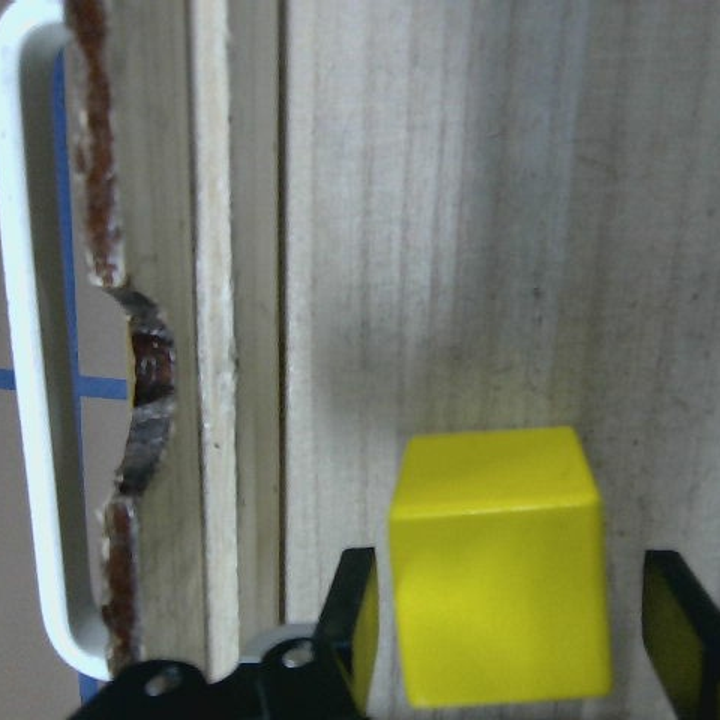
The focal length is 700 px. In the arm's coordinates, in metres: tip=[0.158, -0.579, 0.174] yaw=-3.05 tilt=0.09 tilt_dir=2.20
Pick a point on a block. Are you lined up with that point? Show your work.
Block: pixel (495, 531)
Spot straight below the gripper: (500, 528)
Error right in the picture ≈ -0.001 m
Error up in the picture ≈ 0.000 m
Picture right, in the arm's axes = (cos(yaw), sin(yaw)) = (cos(-3.05), sin(-3.05)) = (-0.996, -0.091)
Picture up, in the arm's axes = (-sin(yaw), cos(yaw)) = (0.091, -0.996)
Move = error right * picture right + error up * picture up = -0.001 * (-0.996, -0.091) + 0.000 * (0.091, -0.996) = (0.001, 0.000) m
New position = tip + move = (0.158, -0.579) + (0.001, 0.000) = (0.159, -0.579) m
Length of the move = sqrt(0.001^2 + 0.000^2) = 0.001 m
Lined up (within 0.02 m)? 0.001 < 0.02, so yes
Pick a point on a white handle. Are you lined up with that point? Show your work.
White handle: pixel (29, 33)
Spot straight below the gripper: (500, 528)
Error right in the picture ≈ -0.096 m
Error up in the picture ≈ 0.108 m
Picture right, in the arm's axes = (cos(yaw), sin(yaw)) = (cos(-3.05), sin(-3.05)) = (-0.996, -0.091)
Picture up, in the arm's axes = (-sin(yaw), cos(yaw)) = (0.091, -0.996)
Move = error right * picture right + error up * picture up = -0.096 * (-0.996, -0.091) + 0.108 * (0.091, -0.996) = (0.105, -0.099) m
New position = tip + move = (0.158, -0.579) + (0.105, -0.099) = (0.263, -0.678) m
Length of the move = sqrt(0.105^2 + (-0.099)^2) = 0.144 m
Lined up (within 0.02 m)? 0.144 >= 0.02, so no
